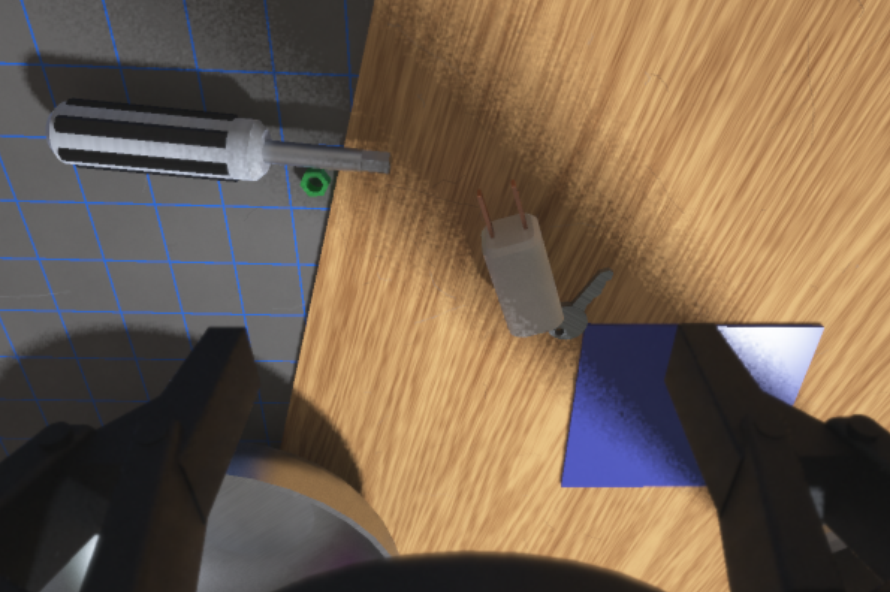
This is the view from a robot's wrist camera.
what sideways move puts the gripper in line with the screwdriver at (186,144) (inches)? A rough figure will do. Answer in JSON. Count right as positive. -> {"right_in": -4}
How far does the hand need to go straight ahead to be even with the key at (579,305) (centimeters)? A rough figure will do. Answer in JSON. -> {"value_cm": 11}
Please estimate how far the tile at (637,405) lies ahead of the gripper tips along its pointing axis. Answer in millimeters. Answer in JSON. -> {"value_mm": 105}
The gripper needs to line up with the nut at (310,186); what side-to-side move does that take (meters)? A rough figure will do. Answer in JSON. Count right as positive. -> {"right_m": -0.06}
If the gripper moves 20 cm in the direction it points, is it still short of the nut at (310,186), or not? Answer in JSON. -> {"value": false}
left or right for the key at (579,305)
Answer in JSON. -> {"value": "right"}
